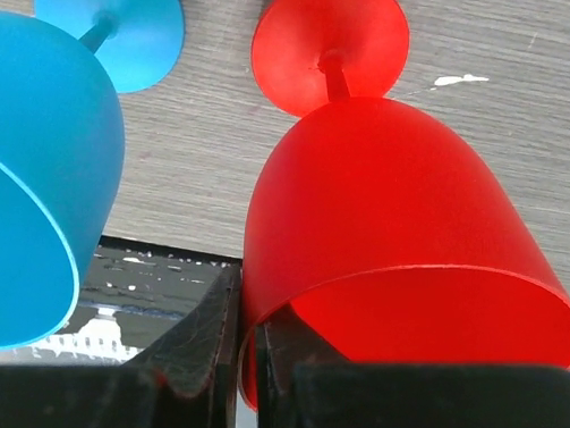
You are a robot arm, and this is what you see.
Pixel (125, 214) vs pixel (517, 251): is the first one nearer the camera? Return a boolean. false
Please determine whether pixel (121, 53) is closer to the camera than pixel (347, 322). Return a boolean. false
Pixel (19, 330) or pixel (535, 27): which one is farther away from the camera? pixel (535, 27)
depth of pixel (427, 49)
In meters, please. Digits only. 0.251
